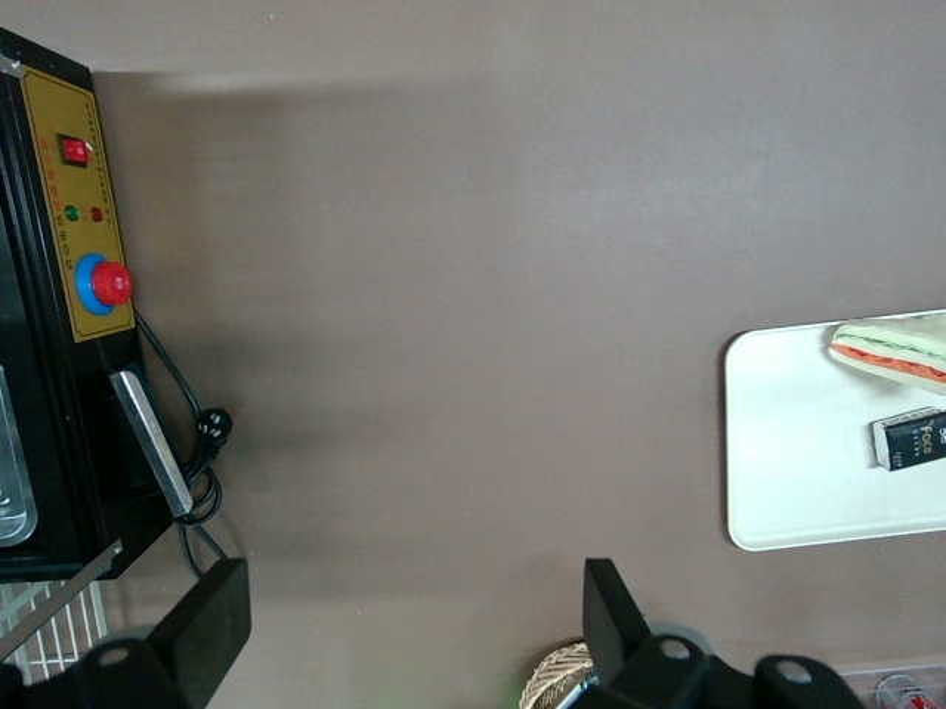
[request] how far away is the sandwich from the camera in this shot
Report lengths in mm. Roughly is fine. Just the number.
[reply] 534
